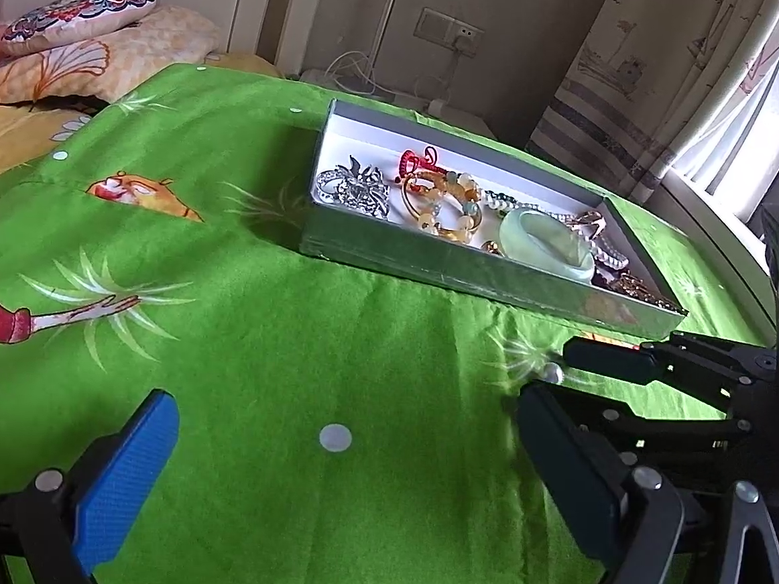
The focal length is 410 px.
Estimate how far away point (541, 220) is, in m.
0.296
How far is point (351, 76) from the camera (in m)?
0.966
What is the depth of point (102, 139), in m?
0.243
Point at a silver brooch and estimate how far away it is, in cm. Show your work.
Pixel: (358, 188)
Edges: (320, 173), (388, 194)
Apparent span = sqrt((388 - 320)^2 + (194 - 173)^2) = 71 px
Real span: about 4.4 cm
Depth = focal length * real span / apparent span = 410 * 4.4 / 71 = 25.4 cm
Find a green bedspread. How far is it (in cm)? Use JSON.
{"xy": [411, 567], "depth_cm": 11.5}
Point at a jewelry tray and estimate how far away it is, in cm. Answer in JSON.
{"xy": [340, 234], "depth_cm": 20.4}
